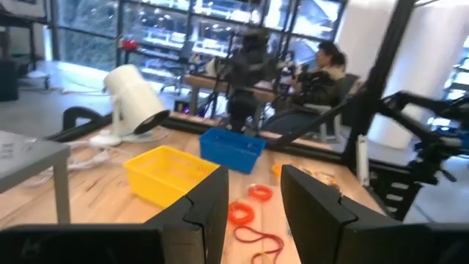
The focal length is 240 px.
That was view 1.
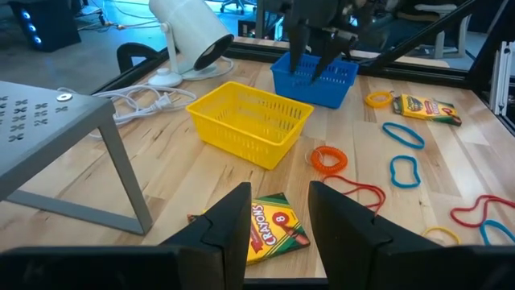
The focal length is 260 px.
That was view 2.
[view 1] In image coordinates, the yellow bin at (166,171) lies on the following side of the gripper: left.
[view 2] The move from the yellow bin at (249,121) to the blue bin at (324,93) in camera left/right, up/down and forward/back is 13.7 cm to the right, 5.5 cm up and 4.0 cm forward.
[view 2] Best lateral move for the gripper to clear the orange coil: left.
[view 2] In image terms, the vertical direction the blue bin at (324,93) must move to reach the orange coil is down.
